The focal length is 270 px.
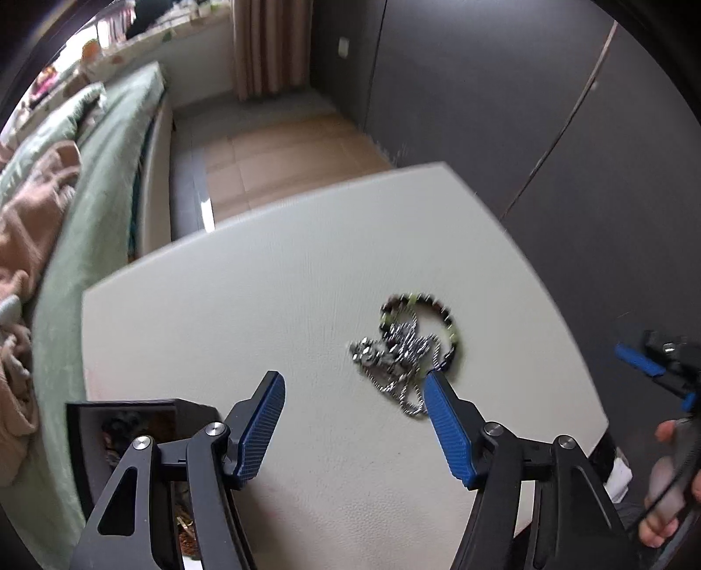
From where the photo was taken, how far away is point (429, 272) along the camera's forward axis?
0.221m

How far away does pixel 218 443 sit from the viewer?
2.63 inches

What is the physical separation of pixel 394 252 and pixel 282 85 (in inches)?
60.08

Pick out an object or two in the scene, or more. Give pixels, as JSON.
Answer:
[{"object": "beaded bracelet", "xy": [434, 323]}, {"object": "silver chain", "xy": [402, 360]}, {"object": "dark open jewelry box", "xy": [127, 434]}]

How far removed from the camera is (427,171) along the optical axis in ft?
0.906

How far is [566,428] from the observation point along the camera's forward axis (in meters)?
0.168

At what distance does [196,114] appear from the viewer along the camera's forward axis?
3.438 ft

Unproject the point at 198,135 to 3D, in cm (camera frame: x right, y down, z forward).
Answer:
(-75.6, -83.0, 96.7)

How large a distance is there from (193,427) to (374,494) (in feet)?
0.399

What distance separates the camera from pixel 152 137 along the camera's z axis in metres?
0.565

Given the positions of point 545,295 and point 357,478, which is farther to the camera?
point 545,295

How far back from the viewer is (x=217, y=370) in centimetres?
17.2

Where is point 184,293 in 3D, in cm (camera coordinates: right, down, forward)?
(-13.9, -1.0, 19.2)

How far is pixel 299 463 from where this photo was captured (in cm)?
15.4

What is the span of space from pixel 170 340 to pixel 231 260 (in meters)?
0.084

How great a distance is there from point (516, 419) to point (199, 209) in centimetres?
98.7

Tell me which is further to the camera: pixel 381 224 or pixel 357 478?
pixel 381 224

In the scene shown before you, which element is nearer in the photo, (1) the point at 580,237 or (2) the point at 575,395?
(2) the point at 575,395
